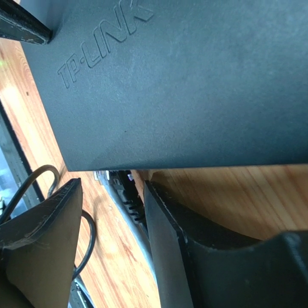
Give the horizontal offset in the image from the fingertips to the plug at [123, 193].
Answer: right 0.4 centimetres
Checking: how far is the plug at [123, 193] from my camera right now?
Options: 68.6 centimetres | 147.6 centimetres | 14.8 centimetres | 31.8 centimetres
Answer: 14.8 centimetres
